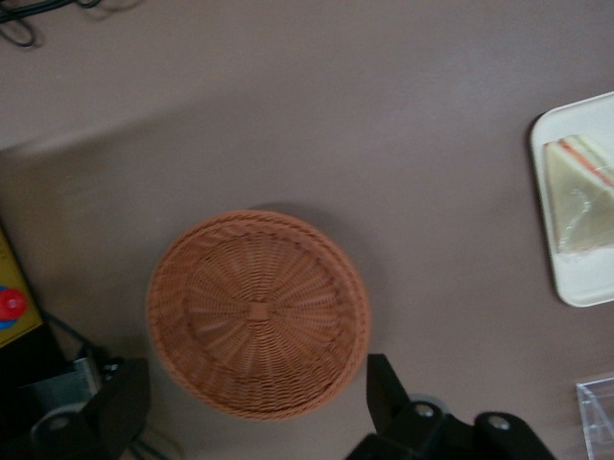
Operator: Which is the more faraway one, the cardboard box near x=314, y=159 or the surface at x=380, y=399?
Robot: I can't spot any cardboard box.
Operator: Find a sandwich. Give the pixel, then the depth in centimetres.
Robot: x=579, y=205, 48 cm
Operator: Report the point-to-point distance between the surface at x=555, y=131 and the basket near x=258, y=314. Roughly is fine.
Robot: 45 cm
